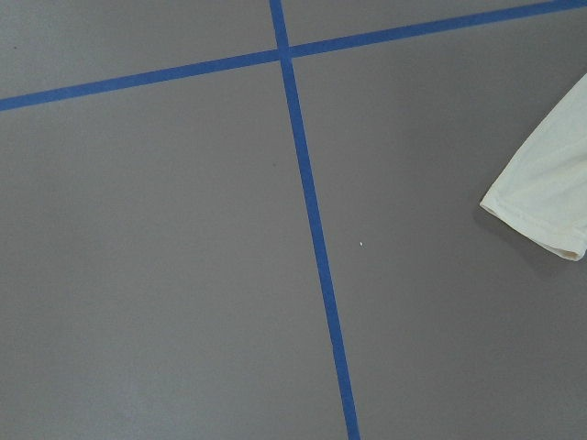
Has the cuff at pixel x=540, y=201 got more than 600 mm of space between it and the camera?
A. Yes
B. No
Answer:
B
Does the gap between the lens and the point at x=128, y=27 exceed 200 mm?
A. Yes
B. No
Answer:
A
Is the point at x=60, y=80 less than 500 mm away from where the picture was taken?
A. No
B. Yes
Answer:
B
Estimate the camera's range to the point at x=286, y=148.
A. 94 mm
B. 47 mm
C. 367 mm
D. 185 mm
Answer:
C
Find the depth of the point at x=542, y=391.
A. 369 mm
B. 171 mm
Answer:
A
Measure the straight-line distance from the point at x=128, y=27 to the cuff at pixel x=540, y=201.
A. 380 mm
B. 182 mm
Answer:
A
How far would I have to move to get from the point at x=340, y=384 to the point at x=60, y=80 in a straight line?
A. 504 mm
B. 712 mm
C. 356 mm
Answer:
C
